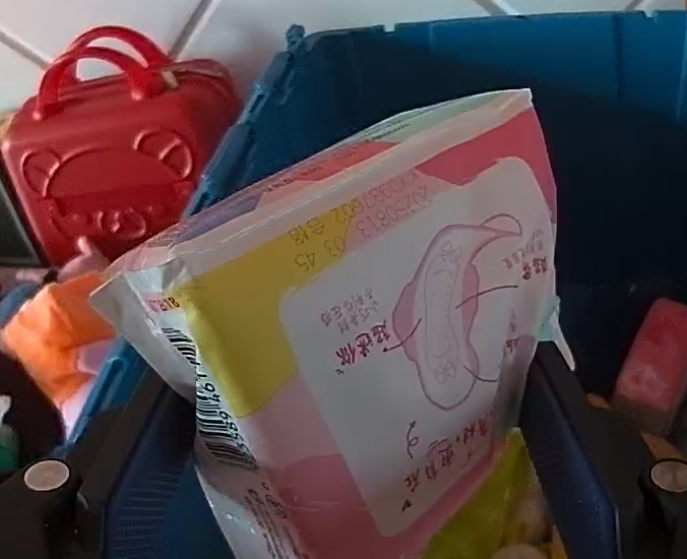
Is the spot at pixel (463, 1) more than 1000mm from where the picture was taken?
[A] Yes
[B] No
[B] No
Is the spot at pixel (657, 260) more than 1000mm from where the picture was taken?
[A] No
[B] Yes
[A] No
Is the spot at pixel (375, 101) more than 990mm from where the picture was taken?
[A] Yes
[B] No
[B] No
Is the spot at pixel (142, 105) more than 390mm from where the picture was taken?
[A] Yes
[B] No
[A] Yes
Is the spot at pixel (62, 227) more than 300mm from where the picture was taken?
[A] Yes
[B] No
[A] Yes
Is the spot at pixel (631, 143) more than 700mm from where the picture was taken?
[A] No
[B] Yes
[A] No
